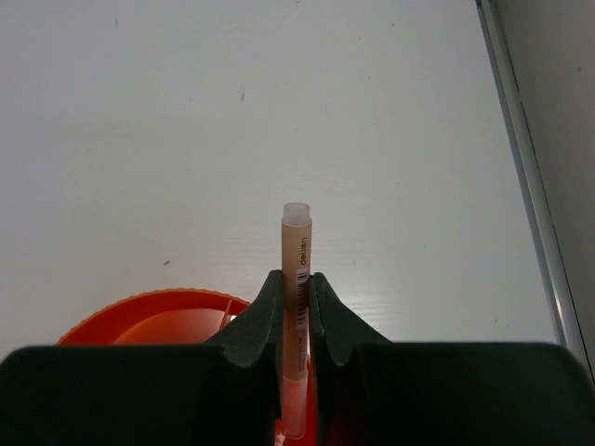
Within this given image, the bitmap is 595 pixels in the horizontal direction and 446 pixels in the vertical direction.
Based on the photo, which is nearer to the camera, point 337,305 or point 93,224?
point 337,305

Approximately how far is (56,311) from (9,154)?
0.131 m

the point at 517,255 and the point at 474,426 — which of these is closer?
the point at 474,426

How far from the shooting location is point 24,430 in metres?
0.029

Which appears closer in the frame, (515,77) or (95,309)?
(95,309)

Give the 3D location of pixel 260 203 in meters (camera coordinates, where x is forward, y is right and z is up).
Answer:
(0.307, -0.036, 0.021)

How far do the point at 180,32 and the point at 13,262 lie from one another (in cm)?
24.5

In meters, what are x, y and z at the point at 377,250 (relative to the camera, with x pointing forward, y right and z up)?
(0.313, 0.063, -0.019)

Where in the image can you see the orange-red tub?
(149, 316)

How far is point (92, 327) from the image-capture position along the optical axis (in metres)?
0.183

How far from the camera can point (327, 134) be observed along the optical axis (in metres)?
0.339

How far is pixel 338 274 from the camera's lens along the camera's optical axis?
30.0cm

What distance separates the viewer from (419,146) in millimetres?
354

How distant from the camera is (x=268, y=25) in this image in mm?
366

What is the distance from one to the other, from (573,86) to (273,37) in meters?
0.321

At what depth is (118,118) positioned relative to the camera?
0.307 meters

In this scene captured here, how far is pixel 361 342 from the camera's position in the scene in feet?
0.258

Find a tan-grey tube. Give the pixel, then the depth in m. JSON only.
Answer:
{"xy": [297, 243], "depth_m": 0.123}

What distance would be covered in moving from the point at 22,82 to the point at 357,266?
318 millimetres
